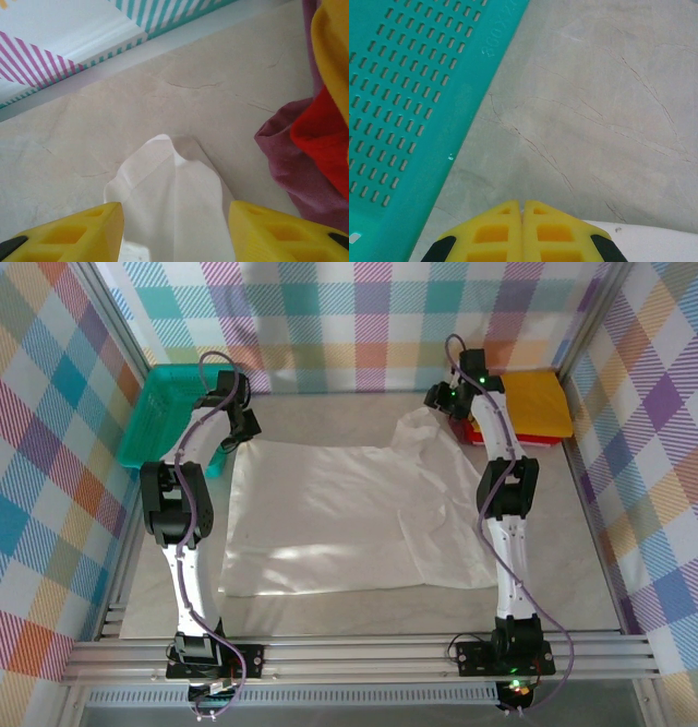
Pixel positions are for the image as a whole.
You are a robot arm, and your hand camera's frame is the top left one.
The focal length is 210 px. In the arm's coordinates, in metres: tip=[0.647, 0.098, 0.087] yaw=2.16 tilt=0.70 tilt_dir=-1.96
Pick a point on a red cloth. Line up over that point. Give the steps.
Red cloth: at (322, 142)
Spot straight below the gripper: (212, 190)
Error right in the image: about 0.059 m
Error up in the image: about 0.029 m
Image right, in the arm's axes = (cos(yaw), sin(yaw)) = (cos(2.16), sin(2.16)) = (-0.556, 0.831)
Image up, in the arm's axes = (-sin(yaw), cos(yaw)) = (-0.831, -0.556)
Move = error right * image right + error up * image up = 0.059 * (-0.556, 0.831) + 0.029 * (-0.831, -0.556) = (-0.057, 0.033) m
Target = tip + move = (0.647, 0.098) + (-0.057, 0.033) = (0.590, 0.131) m
Distance to move = sqrt((-0.057)^2 + 0.033^2) = 0.066 m
Lined up before moving (within 0.02 m)? 0.066 >= 0.02, so no
